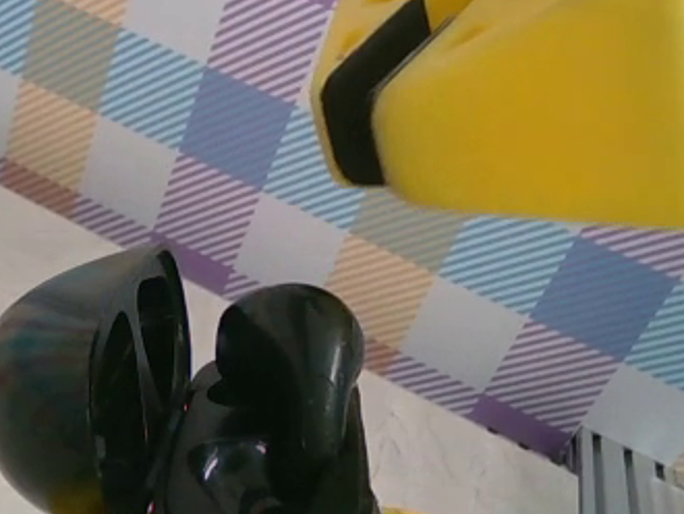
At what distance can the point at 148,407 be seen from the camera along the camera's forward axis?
81 mm

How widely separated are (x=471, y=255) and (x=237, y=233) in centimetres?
21.9

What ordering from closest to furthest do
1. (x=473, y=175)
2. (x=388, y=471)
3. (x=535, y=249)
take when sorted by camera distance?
(x=473, y=175)
(x=388, y=471)
(x=535, y=249)

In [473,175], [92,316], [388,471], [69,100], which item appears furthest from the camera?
[69,100]

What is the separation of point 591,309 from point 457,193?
2.157ft

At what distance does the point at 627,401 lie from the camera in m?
0.75

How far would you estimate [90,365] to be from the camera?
2.66 inches

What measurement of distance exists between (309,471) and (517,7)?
0.06 meters

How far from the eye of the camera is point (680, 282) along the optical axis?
698 mm

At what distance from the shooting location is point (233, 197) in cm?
76.3

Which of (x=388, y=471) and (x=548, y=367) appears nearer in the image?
(x=388, y=471)

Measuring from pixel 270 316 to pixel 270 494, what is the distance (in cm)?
2.0

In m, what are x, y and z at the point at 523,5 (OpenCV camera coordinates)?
(0.020, -0.028, 0.093)

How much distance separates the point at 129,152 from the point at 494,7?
0.71m

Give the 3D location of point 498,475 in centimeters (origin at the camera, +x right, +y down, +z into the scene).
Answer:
(12.2, 17.3, 65.8)

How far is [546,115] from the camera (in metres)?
0.09

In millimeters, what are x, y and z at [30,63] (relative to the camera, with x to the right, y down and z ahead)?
(-301, -187, 758)

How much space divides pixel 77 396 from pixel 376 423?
0.60 meters

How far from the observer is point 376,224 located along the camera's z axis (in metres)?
0.74

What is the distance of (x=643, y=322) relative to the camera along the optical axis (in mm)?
717

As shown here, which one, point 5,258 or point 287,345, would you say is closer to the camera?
point 287,345

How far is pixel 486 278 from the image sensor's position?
0.73 metres

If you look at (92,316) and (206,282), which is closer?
(92,316)
